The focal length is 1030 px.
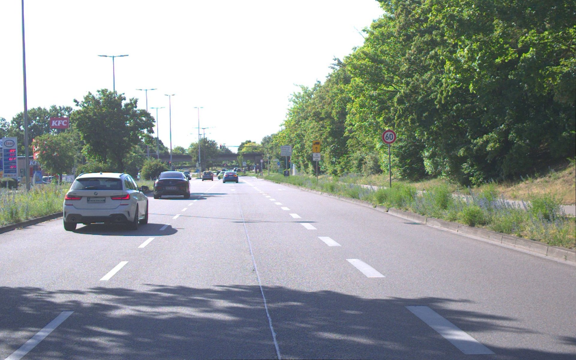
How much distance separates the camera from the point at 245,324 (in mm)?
10113

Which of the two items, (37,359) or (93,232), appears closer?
(37,359)

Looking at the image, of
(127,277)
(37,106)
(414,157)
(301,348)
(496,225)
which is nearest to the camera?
(301,348)

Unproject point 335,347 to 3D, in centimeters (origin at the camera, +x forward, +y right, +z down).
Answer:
(886, 43, 146)

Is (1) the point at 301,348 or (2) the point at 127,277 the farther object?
(2) the point at 127,277

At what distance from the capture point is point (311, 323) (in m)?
10.1

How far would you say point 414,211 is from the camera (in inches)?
1287

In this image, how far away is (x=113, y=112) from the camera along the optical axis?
2609 inches

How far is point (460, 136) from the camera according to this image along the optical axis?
47.5 m

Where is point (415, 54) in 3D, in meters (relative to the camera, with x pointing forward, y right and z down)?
(49.15, 6.19, -5.78)

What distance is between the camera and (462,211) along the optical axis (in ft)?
86.4

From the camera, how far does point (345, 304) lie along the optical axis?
11.6 metres

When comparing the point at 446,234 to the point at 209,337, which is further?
the point at 446,234

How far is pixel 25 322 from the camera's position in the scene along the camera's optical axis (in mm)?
10243

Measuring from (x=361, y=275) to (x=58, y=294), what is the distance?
4.38 meters

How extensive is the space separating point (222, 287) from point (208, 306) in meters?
1.84

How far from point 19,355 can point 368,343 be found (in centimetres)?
296

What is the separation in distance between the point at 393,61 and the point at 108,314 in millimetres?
41088

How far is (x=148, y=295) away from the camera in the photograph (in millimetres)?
12443

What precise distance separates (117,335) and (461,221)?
17712mm

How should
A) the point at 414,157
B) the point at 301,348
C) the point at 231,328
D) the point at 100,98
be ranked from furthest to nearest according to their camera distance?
1. the point at 100,98
2. the point at 414,157
3. the point at 231,328
4. the point at 301,348

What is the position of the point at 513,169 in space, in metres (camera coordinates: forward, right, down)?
(42.85, 9.48, -0.28)

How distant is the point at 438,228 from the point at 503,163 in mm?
19910
